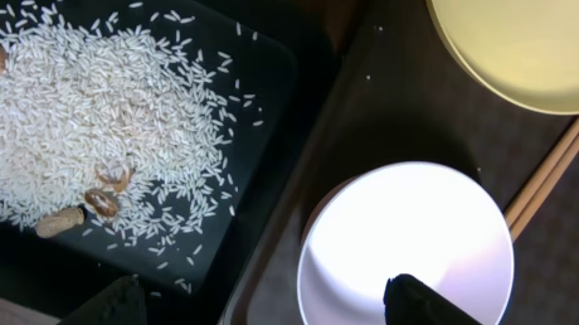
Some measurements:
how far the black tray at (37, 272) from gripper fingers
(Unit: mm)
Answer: 177 millimetres
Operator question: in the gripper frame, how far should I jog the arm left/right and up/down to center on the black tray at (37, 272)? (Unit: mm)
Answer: left 122 millimetres, then down 83 millimetres
